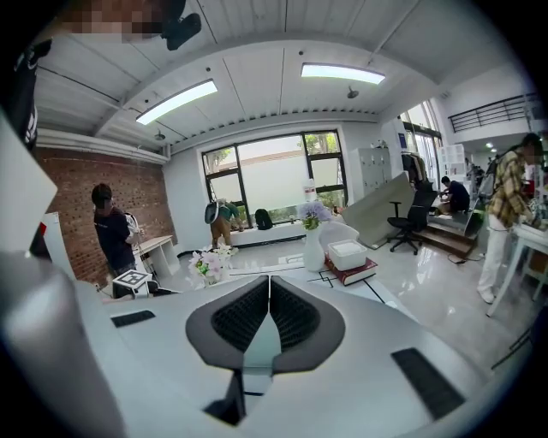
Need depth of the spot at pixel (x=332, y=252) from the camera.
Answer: approx. 0.50 m
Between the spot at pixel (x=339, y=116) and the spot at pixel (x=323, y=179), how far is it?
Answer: approx. 1.62 m
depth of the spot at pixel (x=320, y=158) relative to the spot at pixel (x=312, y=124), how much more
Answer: approx. 0.40 m
